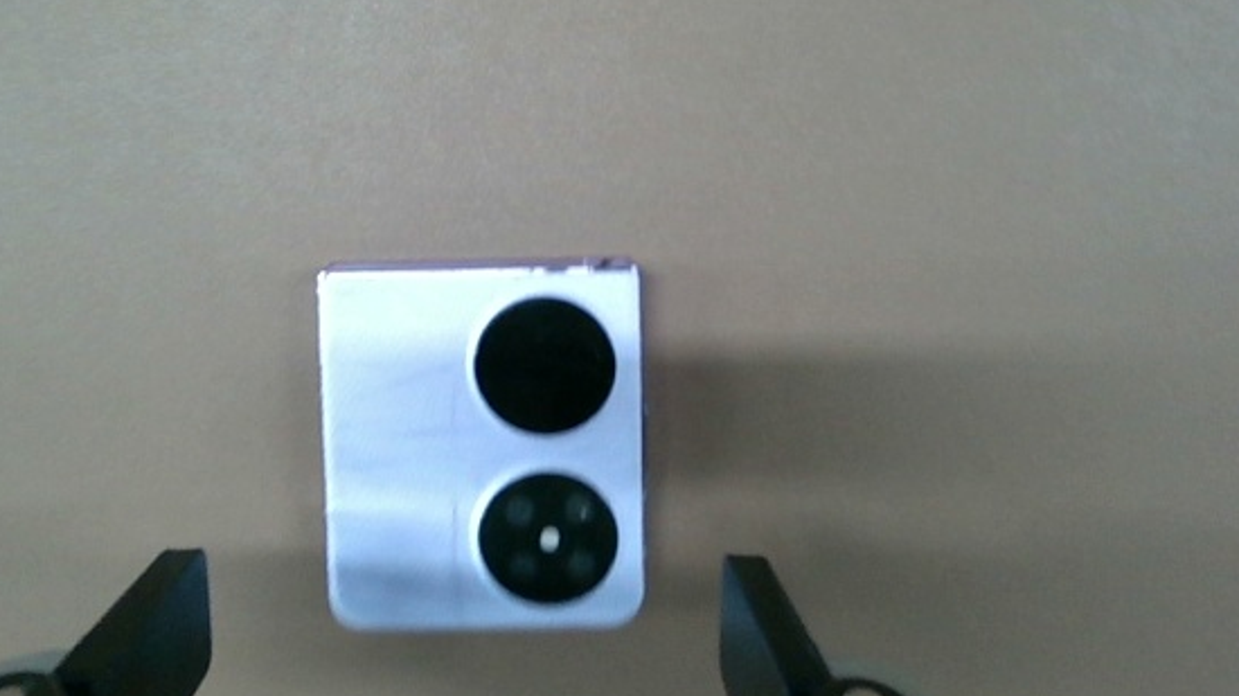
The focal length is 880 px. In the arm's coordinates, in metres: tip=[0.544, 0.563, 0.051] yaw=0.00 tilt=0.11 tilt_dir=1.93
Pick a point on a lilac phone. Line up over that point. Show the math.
Lilac phone: at (483, 444)
Where the gripper would land: (487, 521)
Error right in the image ≈ 0.000 m
Error up in the image ≈ 0.018 m
Image right, in the arm's axes = (cos(yaw), sin(yaw)) = (cos(0.00), sin(0.00)) = (1.000, 0.000)
Image up, in the arm's axes = (-sin(yaw), cos(yaw)) = (0.000, 1.000)
Move = error right × image right + error up × image up = 0.000 × (1.000, 0.000) + 0.018 × (0.000, 1.000) = (0.000, 0.018) m
New position = tip + move = (0.544, 0.563) + (0.000, 0.018) = (0.544, 0.581) m
Distance to move = √(0.000² + 0.018²) = 0.018 m
Lined up to begin with (within 0.02 m)? 0.018 < 0.02, so yes
